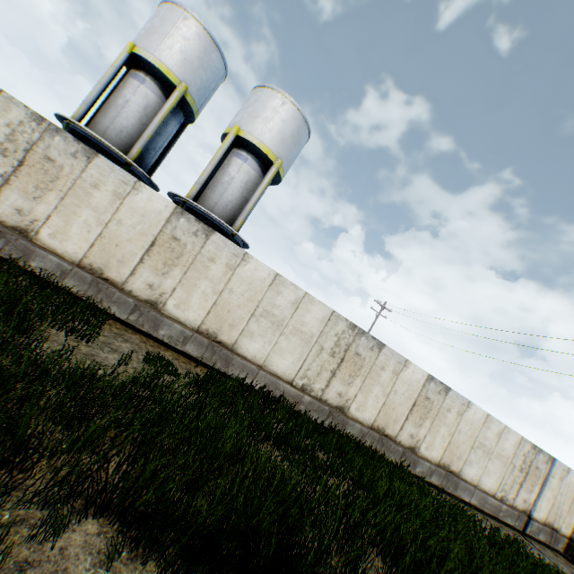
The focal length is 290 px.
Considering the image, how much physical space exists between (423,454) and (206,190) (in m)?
15.5

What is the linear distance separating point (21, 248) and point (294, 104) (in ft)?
45.0

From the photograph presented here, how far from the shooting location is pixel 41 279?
23.7 ft

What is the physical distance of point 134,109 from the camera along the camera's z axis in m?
13.6

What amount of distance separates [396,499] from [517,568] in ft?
13.1

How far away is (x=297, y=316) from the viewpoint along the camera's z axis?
9.74 m

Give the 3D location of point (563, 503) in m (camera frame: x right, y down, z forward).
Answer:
(13.34, 10.44, 13.84)

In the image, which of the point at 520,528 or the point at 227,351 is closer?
the point at 227,351

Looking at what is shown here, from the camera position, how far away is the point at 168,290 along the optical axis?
8.59 metres

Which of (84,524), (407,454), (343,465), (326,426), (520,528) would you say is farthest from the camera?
(520,528)

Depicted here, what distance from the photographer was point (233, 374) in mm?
9203

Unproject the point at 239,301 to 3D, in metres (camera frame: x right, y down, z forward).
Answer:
(-1.54, 0.47, 9.19)

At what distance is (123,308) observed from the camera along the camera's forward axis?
826 centimetres

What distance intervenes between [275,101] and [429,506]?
17.4 m

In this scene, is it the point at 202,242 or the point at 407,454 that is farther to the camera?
the point at 407,454

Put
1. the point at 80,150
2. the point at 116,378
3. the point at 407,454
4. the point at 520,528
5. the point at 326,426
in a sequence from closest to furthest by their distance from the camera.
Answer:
the point at 116,378 → the point at 80,150 → the point at 326,426 → the point at 407,454 → the point at 520,528

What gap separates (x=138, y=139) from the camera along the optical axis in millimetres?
13977

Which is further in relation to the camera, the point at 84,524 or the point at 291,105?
the point at 291,105

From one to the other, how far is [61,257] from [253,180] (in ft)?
33.0

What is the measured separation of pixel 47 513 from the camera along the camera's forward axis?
2.54m

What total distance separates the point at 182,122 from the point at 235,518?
59.6 feet

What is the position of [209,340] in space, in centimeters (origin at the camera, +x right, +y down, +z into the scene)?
(-242, 167, 897)

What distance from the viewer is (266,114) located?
586 inches
